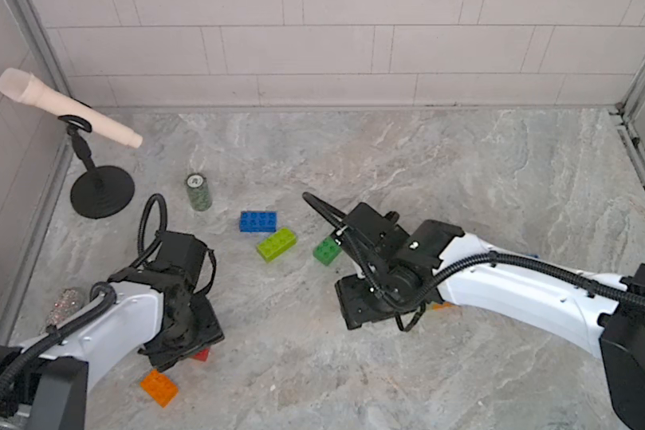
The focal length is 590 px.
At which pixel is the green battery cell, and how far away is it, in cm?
(197, 185), 101.1 cm
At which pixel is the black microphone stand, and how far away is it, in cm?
(102, 192), 105.7 cm
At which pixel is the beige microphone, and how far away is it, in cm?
(22, 85), 84.3 cm
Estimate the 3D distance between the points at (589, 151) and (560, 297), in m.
0.719
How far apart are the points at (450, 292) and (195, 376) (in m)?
0.453
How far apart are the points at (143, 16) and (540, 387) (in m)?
0.909
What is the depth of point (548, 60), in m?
1.156
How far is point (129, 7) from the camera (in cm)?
105.9
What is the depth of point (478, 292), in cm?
57.3
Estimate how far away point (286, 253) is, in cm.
99.4
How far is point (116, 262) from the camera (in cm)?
97.9
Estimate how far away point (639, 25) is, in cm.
109.1
